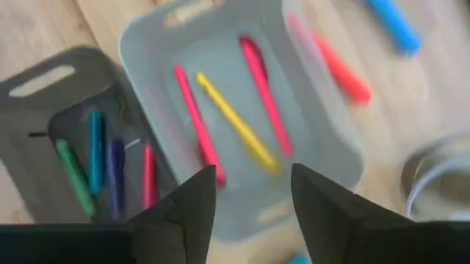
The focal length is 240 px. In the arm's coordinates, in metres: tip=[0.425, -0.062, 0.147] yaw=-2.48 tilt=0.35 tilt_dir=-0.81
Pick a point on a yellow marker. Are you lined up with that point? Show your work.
Yellow marker: at (235, 121)
Where the gripper would land: (249, 148)
Gap right in the picture ≈ -0.015 m
Gap up in the picture ≈ 0.029 m
Picture right, in the arm's axes = (cos(yaw), sin(yaw)) = (cos(-2.48), sin(-2.48)) = (-0.789, -0.614)
Picture up, in the arm's axes = (-sin(yaw), cos(yaw)) = (0.614, -0.789)
Move = gap right · picture right + gap up · picture up = -0.015 · (-0.789, -0.614) + 0.029 · (0.614, -0.789) = (0.030, -0.014) m
Target = tip + move = (0.425, -0.062) + (0.030, -0.014) = (0.455, -0.076) m
Length of the move = √(0.030² + (-0.014)²) = 0.033 m
Lined up (within 0.02 m)? 0.033 ≥ 0.02, so no
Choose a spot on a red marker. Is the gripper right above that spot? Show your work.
Red marker: at (338, 71)
Where the gripper would land: (249, 148)
Gap right in the picture ≈ 0.095 m
Gap up in the picture ≈ 0.082 m
Picture right, in the arm's axes = (cos(yaw), sin(yaw)) = (cos(-2.48), sin(-2.48)) = (-0.789, -0.614)
Picture up, in the arm's axes = (-sin(yaw), cos(yaw)) = (0.614, -0.789)
Move = gap right · picture right + gap up · picture up = 0.095 · (-0.789, -0.614) + 0.082 · (0.614, -0.789) = (-0.025, -0.123) m
Target = tip + move = (0.425, -0.062) + (-0.025, -0.123) = (0.400, -0.185) m
Length of the move = √((-0.025)² + (-0.123)²) = 0.126 m
Lined up (within 0.02 m)? 0.126 ≥ 0.02, so no
